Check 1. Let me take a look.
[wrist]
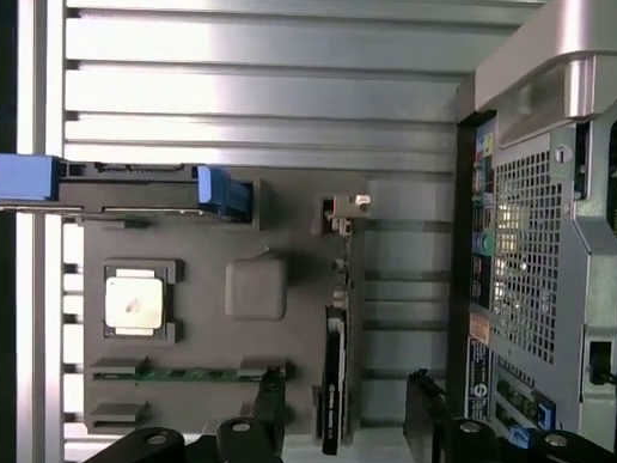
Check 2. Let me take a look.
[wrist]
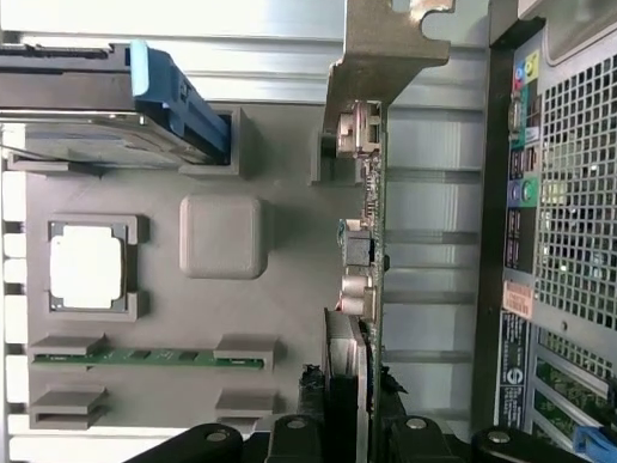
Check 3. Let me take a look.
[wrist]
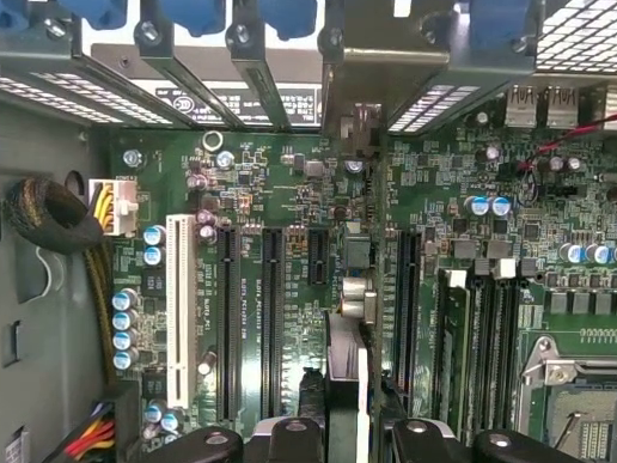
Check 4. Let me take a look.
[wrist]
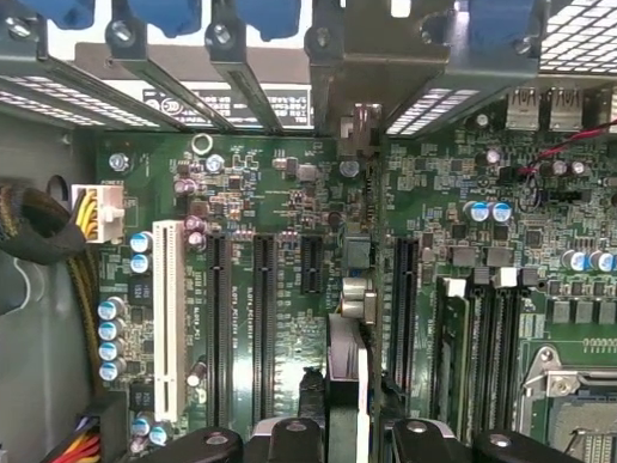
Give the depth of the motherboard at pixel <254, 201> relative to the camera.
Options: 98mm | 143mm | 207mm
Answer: 207mm
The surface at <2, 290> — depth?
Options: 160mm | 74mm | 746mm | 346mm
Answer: 160mm
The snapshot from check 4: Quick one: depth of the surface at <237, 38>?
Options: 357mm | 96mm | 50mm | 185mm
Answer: 96mm
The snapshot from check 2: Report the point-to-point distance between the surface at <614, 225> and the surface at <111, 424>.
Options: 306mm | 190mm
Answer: 306mm
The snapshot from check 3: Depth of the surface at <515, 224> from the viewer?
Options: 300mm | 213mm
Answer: 213mm
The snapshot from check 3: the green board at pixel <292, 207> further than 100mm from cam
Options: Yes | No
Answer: Yes
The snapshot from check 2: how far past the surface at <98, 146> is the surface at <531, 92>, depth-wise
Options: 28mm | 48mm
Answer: 48mm
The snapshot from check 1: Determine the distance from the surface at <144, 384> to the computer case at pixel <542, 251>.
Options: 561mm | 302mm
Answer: 302mm
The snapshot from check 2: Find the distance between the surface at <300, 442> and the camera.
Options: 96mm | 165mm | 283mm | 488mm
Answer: 96mm
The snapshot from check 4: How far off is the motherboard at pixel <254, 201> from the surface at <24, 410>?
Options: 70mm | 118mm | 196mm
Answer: 118mm
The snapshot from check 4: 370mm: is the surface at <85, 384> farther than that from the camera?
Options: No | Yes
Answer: No
